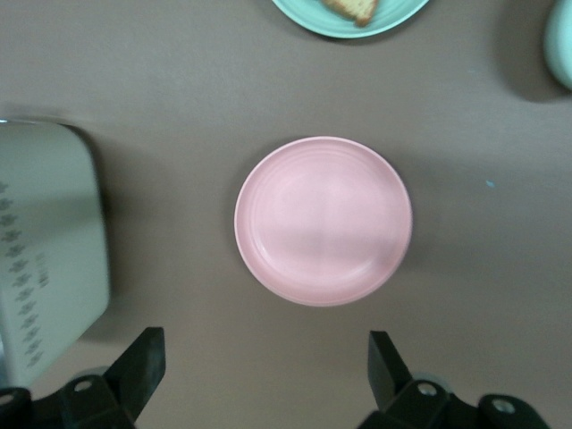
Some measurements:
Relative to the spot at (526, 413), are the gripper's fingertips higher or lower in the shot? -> Higher
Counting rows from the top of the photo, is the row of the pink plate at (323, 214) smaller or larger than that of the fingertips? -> Smaller
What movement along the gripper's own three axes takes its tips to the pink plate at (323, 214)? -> Right by 50 millimeters / up by 45 millimeters / forward by 246 millimeters
